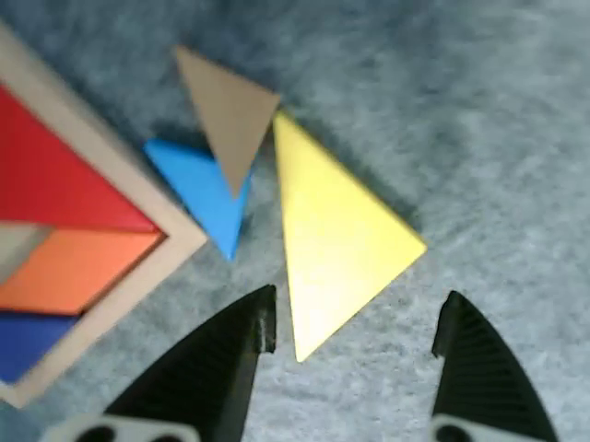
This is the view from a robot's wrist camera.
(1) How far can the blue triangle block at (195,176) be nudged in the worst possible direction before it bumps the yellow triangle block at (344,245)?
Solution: 1.0 centimetres
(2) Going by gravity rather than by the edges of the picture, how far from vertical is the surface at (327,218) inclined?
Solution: 89 deg
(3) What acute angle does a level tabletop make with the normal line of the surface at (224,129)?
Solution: 72 deg
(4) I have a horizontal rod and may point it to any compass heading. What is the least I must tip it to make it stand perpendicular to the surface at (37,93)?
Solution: 88 deg
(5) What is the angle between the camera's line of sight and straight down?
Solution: 24 deg
